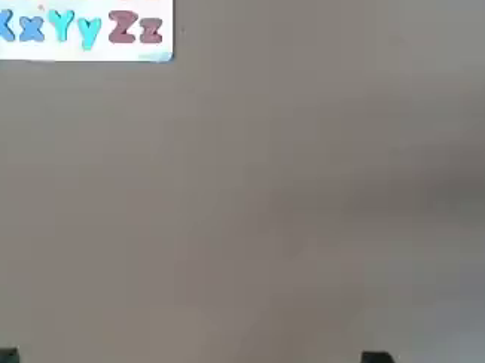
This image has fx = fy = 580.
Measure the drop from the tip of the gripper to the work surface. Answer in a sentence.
The fingertips are 47.9 centimeters off the work surface.
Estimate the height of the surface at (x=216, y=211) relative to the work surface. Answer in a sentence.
The surface at (x=216, y=211) is 0.0 centimeters above the work surface.
